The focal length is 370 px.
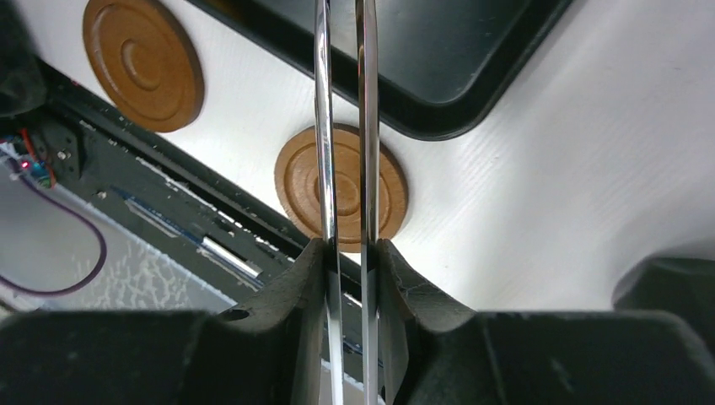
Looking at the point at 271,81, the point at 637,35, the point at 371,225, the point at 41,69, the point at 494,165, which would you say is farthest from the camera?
the point at 41,69

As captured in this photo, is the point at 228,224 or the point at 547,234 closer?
the point at 547,234

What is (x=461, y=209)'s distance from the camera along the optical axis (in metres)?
0.262

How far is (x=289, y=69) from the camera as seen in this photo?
0.837 feet

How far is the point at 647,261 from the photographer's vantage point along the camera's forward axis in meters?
0.227

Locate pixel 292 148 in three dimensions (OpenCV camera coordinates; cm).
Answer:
(-4.7, -4.2, 27.6)

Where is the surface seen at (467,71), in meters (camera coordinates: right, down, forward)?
(0.066, -0.078, 0.213)

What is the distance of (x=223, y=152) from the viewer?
0.316 m

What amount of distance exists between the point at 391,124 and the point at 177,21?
0.593ft

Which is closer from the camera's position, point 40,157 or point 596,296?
point 596,296

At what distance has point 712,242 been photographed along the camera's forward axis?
0.212m

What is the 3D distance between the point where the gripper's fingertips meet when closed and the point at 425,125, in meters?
0.106

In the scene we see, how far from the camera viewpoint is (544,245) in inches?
9.93

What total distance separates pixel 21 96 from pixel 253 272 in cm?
27.1

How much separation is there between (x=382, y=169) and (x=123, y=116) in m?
0.270

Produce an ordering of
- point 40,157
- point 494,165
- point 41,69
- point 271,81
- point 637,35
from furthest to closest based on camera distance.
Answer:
point 40,157
point 41,69
point 271,81
point 494,165
point 637,35

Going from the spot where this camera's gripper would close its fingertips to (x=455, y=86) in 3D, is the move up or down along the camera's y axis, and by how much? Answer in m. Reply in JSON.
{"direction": "up", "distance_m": 0.088}

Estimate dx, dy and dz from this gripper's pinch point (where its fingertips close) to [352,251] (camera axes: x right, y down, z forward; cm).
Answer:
(-0.1, 2.3, 15.5)

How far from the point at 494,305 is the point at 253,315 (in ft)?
0.868

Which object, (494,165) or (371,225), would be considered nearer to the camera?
(371,225)

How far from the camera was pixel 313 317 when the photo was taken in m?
0.089

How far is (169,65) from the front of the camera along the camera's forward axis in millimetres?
279

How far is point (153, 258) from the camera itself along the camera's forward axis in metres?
0.439

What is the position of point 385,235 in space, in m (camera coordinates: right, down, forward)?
(0.024, 0.025, 0.285)

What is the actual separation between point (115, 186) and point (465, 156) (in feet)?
1.207

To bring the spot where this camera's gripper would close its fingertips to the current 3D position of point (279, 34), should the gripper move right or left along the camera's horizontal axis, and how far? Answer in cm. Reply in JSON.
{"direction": "left", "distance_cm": 4.7}

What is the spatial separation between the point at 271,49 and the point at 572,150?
0.632ft
